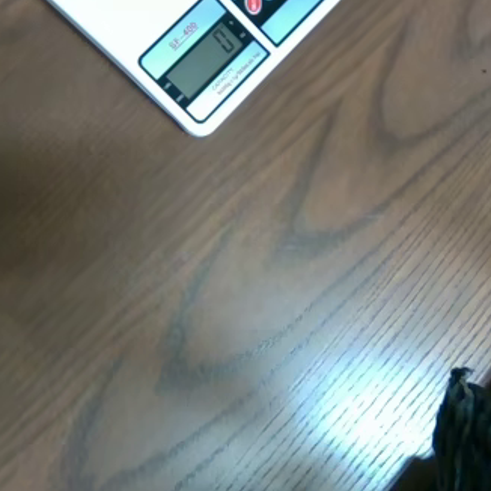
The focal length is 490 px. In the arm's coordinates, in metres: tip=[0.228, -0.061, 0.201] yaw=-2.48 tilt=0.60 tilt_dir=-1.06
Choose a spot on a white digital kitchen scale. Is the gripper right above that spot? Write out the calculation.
White digital kitchen scale: at (198, 23)
Going straight down, the gripper lands at: (177, 334)
Error right in the image: about 0.010 m
Error up in the image: about 0.191 m
Image right, in the arm's axes = (cos(yaw), sin(yaw)) = (cos(-2.48), sin(-2.48)) = (-0.789, -0.614)
Image up, in the arm's axes = (-sin(yaw), cos(yaw)) = (0.614, -0.789)
Move = error right * image right + error up * image up = 0.010 * (-0.789, -0.614) + 0.191 * (0.614, -0.789) = (0.109, -0.157) m
Target = tip + move = (0.228, -0.061) + (0.109, -0.157) = (0.337, -0.218) m
Length of the move = sqrt(0.109^2 + (-0.157)^2) = 0.191 m
Lined up (within 0.02 m)? 0.191 >= 0.02, so no
